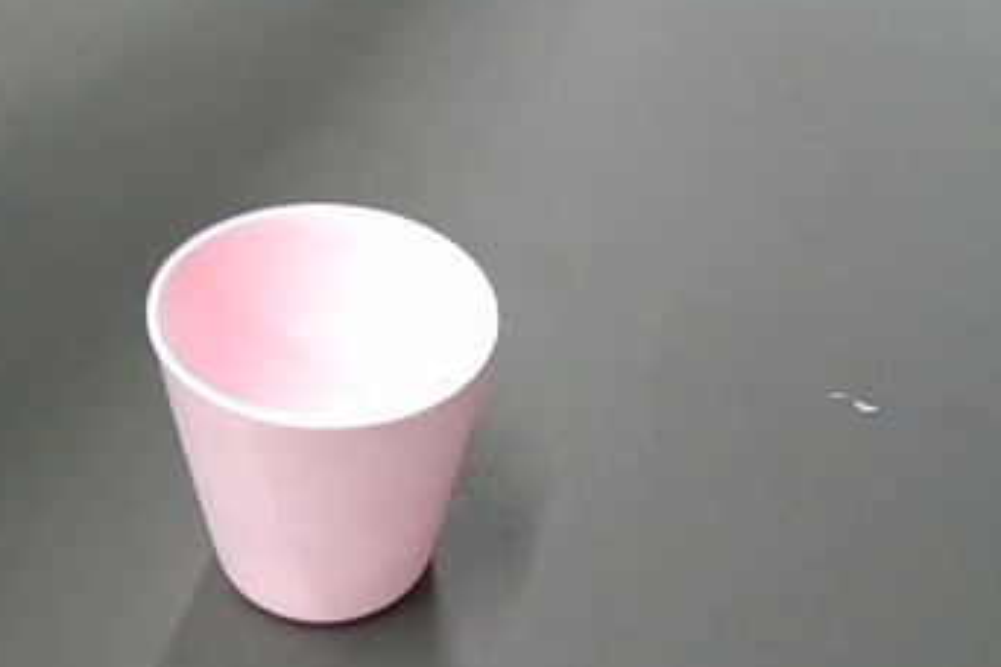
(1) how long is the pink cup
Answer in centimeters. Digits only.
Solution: 9.9
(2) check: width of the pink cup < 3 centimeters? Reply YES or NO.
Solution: NO.
